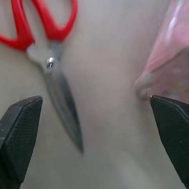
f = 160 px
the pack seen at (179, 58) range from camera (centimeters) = 8
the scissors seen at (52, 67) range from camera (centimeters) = 11
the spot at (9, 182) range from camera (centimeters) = 6
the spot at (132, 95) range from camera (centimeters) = 12
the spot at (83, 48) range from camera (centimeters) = 12
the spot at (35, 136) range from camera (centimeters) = 8
